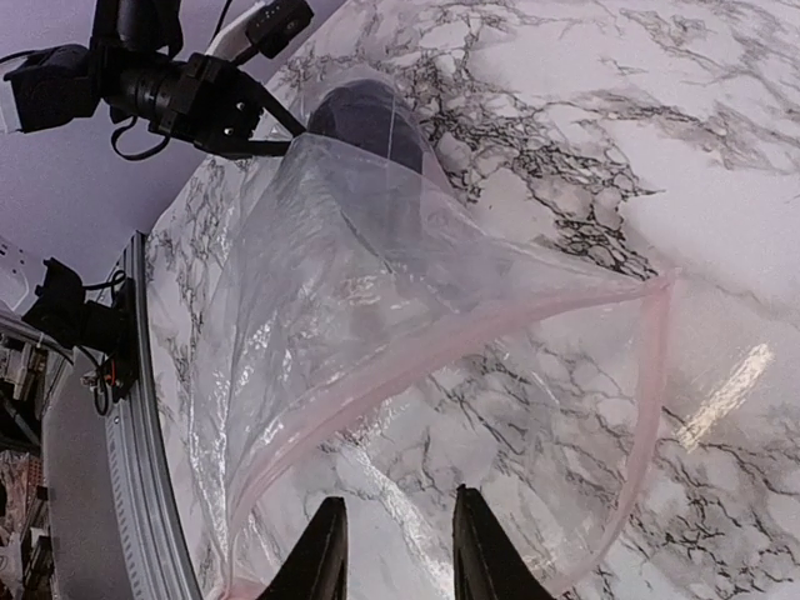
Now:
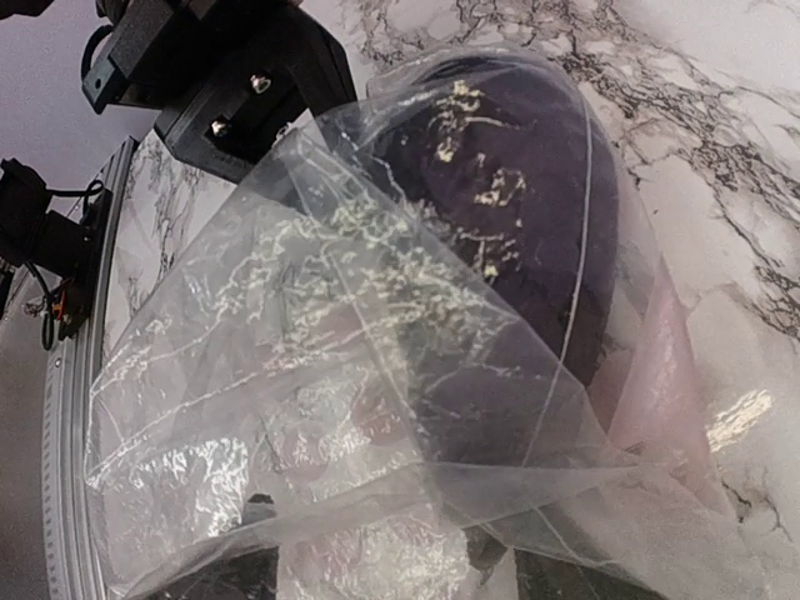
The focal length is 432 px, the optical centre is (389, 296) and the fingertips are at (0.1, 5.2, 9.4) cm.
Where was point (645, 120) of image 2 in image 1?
[483, 149]
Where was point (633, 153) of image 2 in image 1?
[476, 173]
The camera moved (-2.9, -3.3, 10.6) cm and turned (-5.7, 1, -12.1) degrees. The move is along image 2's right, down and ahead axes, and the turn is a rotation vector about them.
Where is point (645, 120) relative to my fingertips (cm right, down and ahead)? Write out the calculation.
Match in image 1: (483, 149)
Lens distortion: too large to triangulate
Depth by eye ≈ 14.9 cm
Right of the camera ≈ 10.8 cm
Down from the camera ≈ -7.4 cm
Offset = (right, down, depth) − fingertips = (10.8, -7.4, 14.9) − (0.1, 5.2, 9.4) = (10.7, -12.6, 5.5) cm
Between the fingers? no
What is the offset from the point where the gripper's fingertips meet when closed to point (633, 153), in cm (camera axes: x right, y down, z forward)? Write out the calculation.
Match in image 1: (476, 173)
Lens distortion: too large to triangulate
Depth by eye ≈ 14.7 cm
Right of the camera ≈ 9.7 cm
Down from the camera ≈ -5.7 cm
Offset = (right, down, depth) − fingertips = (9.7, -5.7, 14.7) − (0.1, 5.2, 9.4) = (9.6, -10.9, 5.3) cm
Between the fingers? no
